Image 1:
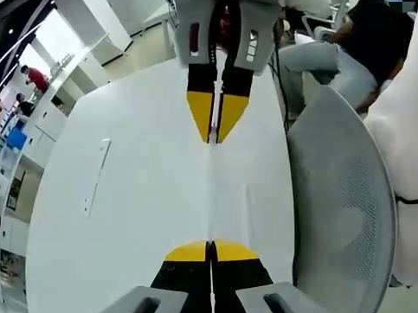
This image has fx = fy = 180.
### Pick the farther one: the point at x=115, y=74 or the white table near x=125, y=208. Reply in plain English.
That would be the point at x=115, y=74.

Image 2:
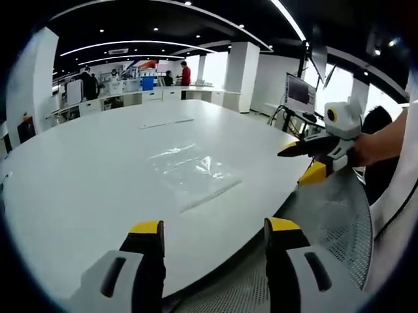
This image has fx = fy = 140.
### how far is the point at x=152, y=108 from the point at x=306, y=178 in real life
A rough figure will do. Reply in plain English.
About 0.96 m apart.

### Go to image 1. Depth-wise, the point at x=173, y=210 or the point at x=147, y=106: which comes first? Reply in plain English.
Closer: the point at x=173, y=210

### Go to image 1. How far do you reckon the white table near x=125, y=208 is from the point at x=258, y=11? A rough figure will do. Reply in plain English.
That's roughly 0.49 m.

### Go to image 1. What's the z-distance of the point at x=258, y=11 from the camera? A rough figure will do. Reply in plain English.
It's 0.10 m away.

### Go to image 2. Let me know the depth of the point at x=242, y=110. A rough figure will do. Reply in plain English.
Somewhere near 4.37 m.

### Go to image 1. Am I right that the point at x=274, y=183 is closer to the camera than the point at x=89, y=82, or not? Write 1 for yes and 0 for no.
1

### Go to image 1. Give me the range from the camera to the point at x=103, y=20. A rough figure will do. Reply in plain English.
I'd estimate 2.62 m.

